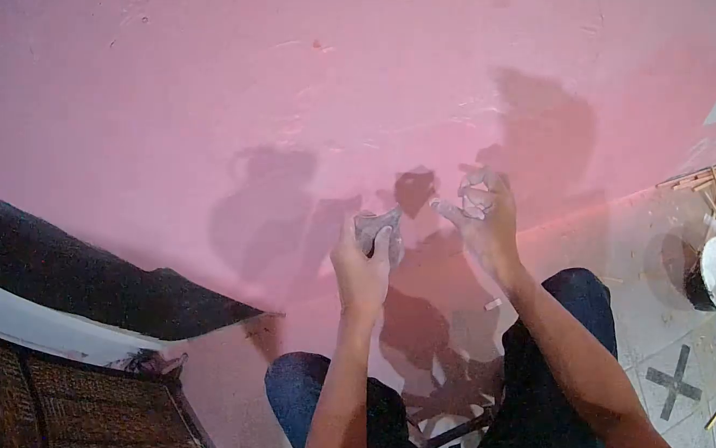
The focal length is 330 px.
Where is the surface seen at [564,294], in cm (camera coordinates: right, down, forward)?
(31.1, 9.9, 42.3)

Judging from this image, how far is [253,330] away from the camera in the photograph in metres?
1.237

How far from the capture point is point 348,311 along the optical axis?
42.6 centimetres

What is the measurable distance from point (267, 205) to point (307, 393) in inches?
15.90

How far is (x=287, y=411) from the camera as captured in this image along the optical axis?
447 millimetres

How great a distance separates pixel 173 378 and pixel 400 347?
3.526 ft

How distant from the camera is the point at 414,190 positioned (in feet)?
2.499

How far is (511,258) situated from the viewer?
384 mm

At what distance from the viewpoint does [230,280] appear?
3.035 feet

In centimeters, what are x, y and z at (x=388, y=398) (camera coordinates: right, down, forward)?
(6.5, 41.4, 71.3)

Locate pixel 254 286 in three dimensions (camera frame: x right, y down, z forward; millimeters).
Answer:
(-339, 195, 1029)

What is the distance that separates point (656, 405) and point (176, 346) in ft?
6.819

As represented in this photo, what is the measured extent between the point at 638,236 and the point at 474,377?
87.4cm

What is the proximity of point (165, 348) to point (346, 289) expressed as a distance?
1.449m

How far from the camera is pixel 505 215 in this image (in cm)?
39.4

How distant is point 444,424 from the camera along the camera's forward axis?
902 millimetres

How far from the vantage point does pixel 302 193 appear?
0.706m
